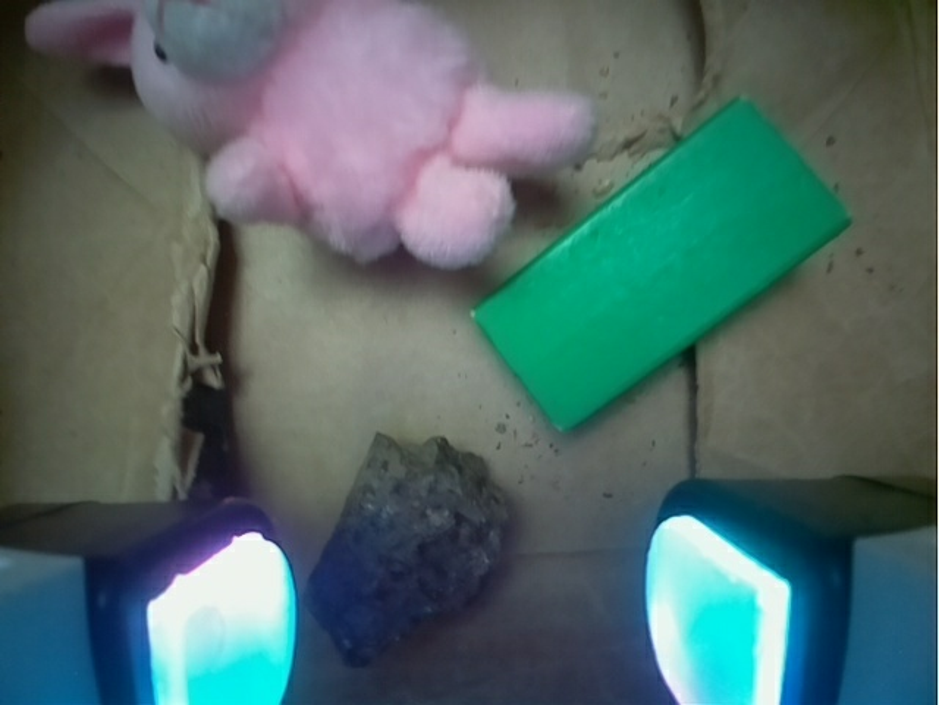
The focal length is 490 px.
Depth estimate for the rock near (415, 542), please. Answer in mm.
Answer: About 84 millimetres
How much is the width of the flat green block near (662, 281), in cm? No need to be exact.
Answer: About 3 centimetres
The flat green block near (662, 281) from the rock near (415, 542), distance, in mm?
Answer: About 62 millimetres
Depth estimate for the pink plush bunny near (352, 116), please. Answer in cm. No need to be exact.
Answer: About 7 centimetres
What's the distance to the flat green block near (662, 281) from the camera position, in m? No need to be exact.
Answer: About 0.08 metres
